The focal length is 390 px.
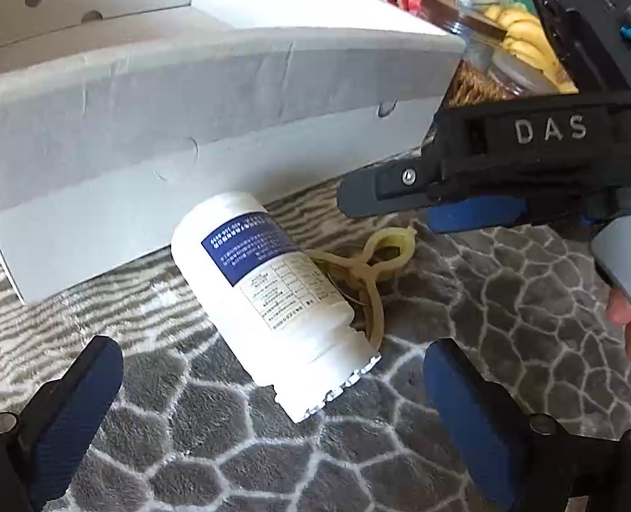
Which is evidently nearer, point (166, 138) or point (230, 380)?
point (166, 138)

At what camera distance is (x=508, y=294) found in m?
0.229

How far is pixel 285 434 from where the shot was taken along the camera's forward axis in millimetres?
149

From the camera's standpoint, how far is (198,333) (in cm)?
16.8

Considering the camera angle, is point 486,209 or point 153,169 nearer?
point 153,169

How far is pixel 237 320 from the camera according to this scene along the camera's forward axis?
0.140m

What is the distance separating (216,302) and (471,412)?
0.098 metres

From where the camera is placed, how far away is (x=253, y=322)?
136mm

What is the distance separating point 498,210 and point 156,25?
417 millimetres

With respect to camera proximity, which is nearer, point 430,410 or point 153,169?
point 153,169

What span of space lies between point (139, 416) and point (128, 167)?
9.8 cm

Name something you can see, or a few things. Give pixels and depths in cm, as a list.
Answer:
- cream plastic clip (372,267): 20.1 cm
- white cardboard box (173,101): 12.7 cm
- white pill bottle (276,295): 13.8 cm

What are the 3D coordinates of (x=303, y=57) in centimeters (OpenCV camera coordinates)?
(-0.4, -8.6, 15.7)

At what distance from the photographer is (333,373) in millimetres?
132

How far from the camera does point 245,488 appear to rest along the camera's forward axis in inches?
5.14

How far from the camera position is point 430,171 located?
125mm

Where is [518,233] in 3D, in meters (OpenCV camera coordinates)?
(0.156, -0.015, 0.274)

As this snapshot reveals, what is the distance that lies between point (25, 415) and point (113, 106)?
0.097 metres
